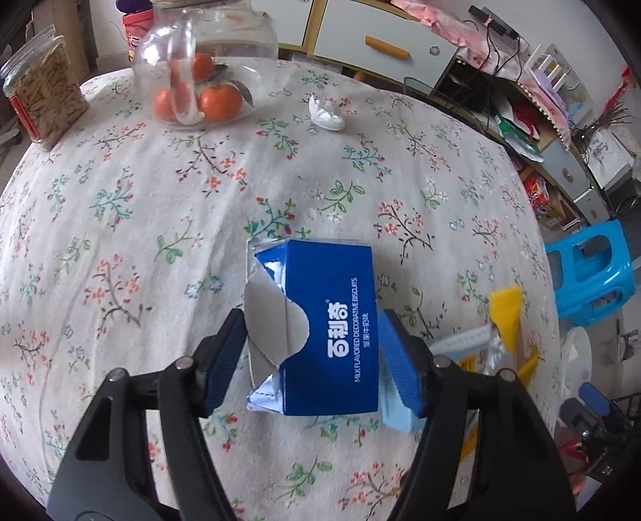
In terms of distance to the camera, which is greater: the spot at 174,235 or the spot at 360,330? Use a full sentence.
From the camera's viewpoint, the farther of the spot at 174,235 and the spot at 360,330 is the spot at 174,235.
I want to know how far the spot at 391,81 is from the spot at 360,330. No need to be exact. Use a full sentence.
From the spot at 391,81 to the spot at 360,330 it is 73 cm.
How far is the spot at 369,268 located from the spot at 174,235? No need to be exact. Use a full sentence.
A straight line from the spot at 369,268 to the spot at 174,235 would be 12 cm long.
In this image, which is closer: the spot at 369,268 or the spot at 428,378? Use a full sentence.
The spot at 369,268 and the spot at 428,378 differ in depth, and the closer of them is the spot at 428,378.
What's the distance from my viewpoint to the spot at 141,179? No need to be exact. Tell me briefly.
The spot at 141,179 sits 15 cm from the camera.
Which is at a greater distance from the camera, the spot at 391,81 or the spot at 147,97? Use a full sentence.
Of the spot at 391,81 and the spot at 147,97, the more remote from the camera is the spot at 391,81.
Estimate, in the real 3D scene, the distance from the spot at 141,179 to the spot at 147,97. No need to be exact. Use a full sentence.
The vector from the spot at 141,179 to the spot at 147,97 has a length of 8 cm.
